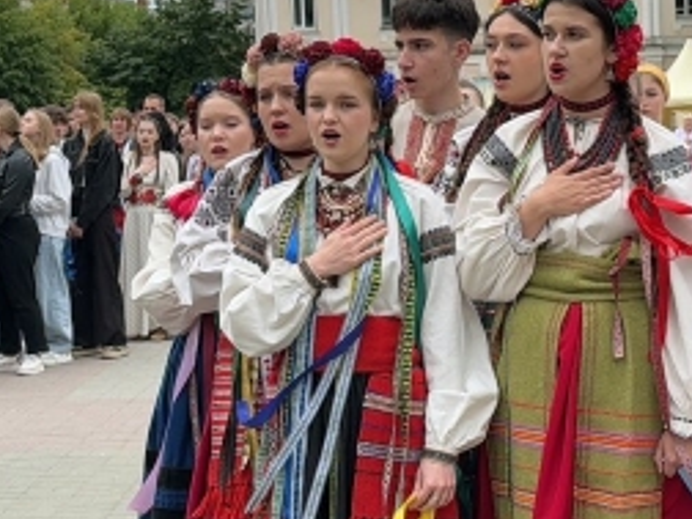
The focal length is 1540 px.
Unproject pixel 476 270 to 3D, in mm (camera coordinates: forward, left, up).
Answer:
(3864, -329, -26)

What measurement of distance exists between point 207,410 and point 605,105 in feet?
5.37

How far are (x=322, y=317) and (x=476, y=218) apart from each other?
51 cm

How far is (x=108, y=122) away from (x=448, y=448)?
1108 centimetres

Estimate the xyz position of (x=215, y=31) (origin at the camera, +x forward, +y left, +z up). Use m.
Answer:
(53.82, 4.57, 8.03)

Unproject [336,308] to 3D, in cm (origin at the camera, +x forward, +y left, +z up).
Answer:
(406, 2, -13)

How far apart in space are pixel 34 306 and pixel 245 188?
8.82m

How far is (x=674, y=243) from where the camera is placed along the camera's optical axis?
3687 millimetres

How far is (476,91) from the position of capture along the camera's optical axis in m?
5.49

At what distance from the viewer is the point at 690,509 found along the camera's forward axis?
152 inches

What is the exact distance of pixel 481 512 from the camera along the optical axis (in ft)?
13.6

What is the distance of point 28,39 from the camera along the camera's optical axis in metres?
50.5

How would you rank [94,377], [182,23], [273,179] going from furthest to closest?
[182,23] → [94,377] → [273,179]

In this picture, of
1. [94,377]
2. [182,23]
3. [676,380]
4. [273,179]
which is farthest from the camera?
[182,23]

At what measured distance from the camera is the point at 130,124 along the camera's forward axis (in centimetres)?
1519

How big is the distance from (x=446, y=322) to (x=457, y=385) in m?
0.17

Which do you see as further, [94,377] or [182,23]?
[182,23]

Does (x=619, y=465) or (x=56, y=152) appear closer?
(x=619, y=465)

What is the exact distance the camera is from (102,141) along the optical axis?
523 inches

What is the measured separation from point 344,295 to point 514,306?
0.45 metres

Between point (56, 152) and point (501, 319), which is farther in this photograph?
point (56, 152)

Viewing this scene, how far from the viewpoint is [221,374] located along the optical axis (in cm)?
452

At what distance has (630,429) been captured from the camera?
377cm
